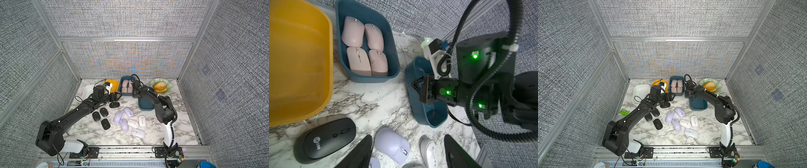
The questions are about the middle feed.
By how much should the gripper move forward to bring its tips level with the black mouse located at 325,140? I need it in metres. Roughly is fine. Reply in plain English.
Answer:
The along-axis distance from the fingertips to the black mouse located at 325,140 works out to 0.05m.
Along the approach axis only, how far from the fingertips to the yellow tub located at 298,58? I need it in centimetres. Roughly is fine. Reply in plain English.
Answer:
The approach-axis offset between the TCP and the yellow tub located at 298,58 is 15cm.
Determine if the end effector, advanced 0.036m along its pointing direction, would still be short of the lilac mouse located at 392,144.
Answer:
yes
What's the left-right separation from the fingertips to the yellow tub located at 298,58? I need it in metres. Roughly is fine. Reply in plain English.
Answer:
To line the gripper up with the yellow tub located at 298,58, it needs to move 0.24m left.
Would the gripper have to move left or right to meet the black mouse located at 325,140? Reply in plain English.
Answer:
The side of the gripper that the black mouse located at 325,140 is on is the left.
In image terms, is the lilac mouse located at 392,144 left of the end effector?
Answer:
yes
